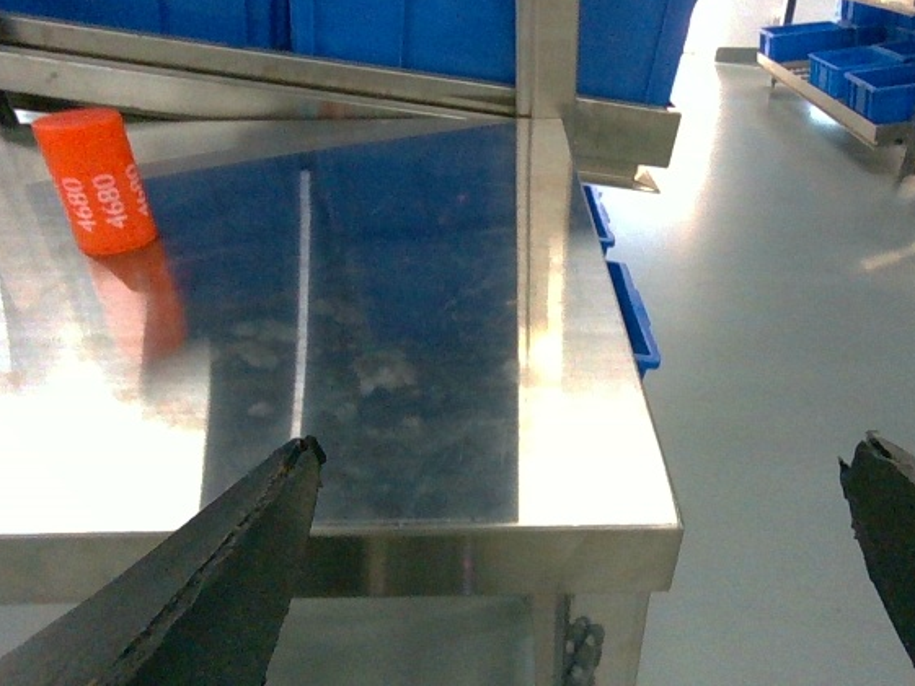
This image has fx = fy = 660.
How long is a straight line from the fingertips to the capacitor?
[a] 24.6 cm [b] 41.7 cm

b

